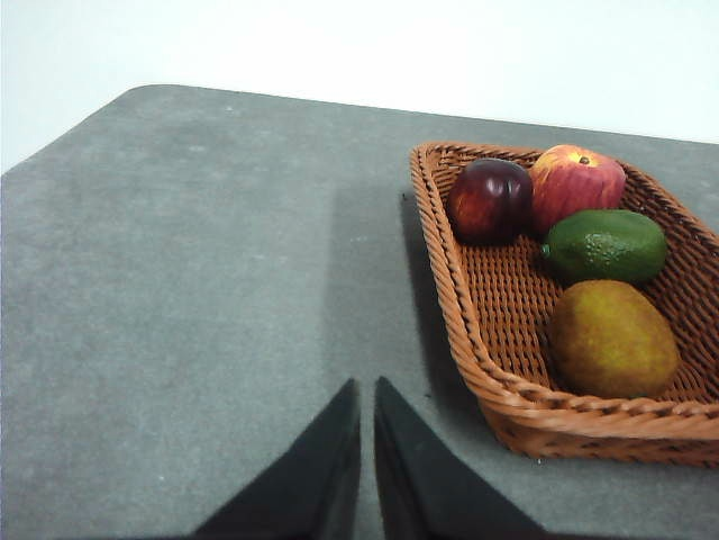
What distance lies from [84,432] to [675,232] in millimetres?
379

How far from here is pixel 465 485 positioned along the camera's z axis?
7.7 centimetres

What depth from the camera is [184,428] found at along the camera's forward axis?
24.3cm

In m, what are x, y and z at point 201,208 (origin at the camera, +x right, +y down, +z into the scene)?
(-0.137, -0.051, 0.421)

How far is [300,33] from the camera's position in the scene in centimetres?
65.2

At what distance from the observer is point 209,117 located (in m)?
0.607

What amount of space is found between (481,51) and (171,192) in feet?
1.487

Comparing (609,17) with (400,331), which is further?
(609,17)

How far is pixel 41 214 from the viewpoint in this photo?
1.267ft

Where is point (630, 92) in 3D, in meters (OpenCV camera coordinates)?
(0.365, -0.248, 0.714)

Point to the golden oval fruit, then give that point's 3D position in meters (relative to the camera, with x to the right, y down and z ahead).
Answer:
(612, 338), at (0.121, 0.033, 0.253)

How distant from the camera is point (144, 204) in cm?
41.6

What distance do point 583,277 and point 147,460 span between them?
28.2 cm

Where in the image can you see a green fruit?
[604,244]

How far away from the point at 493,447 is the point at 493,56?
1.885ft

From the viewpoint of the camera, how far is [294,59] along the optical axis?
66.9 centimetres

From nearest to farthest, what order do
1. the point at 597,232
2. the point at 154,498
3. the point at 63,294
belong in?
the point at 154,498, the point at 63,294, the point at 597,232

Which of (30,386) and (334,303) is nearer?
(30,386)

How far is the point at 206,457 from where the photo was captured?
231 mm
